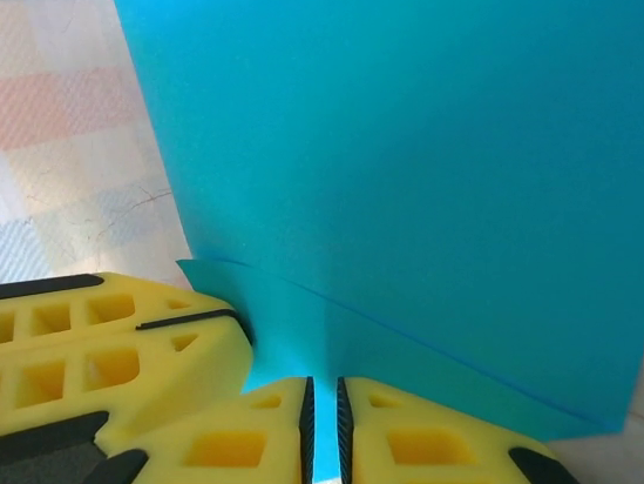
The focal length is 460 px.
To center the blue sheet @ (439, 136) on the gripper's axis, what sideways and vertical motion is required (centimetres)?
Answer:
Right by 1.4 centimeters, up by 5.7 centimeters
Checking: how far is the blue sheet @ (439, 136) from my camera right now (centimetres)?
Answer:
About 5.7 centimeters
